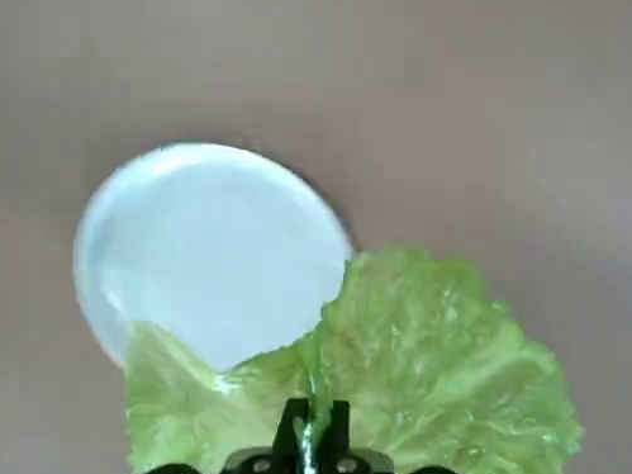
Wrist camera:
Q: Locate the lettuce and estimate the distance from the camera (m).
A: 445,374, 0.173 metres
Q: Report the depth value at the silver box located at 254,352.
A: No silver box in view.
